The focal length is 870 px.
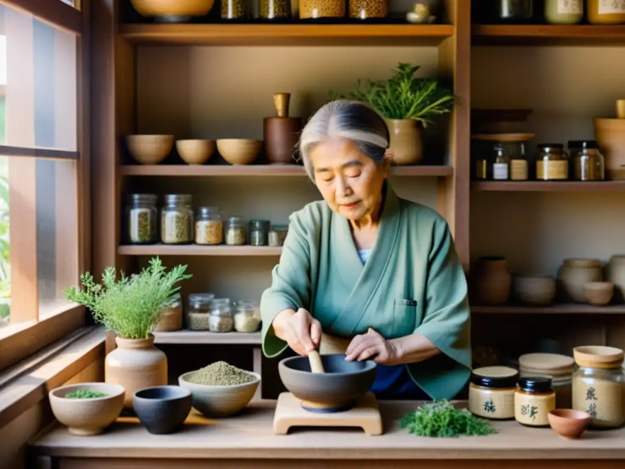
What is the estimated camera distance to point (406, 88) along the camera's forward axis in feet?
10.7

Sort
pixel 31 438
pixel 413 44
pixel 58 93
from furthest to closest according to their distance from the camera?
pixel 413 44, pixel 58 93, pixel 31 438

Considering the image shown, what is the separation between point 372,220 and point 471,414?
67 centimetres

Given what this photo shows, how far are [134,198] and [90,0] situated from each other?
0.76 metres

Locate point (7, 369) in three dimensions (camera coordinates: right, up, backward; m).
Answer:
(-0.84, -0.37, -2.37)

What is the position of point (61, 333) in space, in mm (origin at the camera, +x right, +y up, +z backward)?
(-849, -336, -2938)

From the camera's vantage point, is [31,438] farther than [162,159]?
No

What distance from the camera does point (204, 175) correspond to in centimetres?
351

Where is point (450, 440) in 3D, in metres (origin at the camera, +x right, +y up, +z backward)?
(0.32, -0.48, -2.04)

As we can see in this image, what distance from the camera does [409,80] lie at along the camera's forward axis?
10.8 feet

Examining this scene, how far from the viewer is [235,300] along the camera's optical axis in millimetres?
3717

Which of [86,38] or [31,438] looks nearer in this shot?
[31,438]

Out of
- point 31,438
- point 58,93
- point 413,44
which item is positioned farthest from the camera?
point 413,44

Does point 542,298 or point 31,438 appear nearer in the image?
point 31,438

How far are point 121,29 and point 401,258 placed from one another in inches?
59.6

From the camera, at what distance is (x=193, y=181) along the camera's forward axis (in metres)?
3.68

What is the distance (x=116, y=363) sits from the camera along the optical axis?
2.26 meters

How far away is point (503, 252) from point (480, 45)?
2.89 ft

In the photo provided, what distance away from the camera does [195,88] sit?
3.65m

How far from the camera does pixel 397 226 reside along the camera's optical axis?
2.51 meters

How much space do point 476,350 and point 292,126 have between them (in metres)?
1.19

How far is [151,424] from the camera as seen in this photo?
2.07 m

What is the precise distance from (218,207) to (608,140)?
160 cm
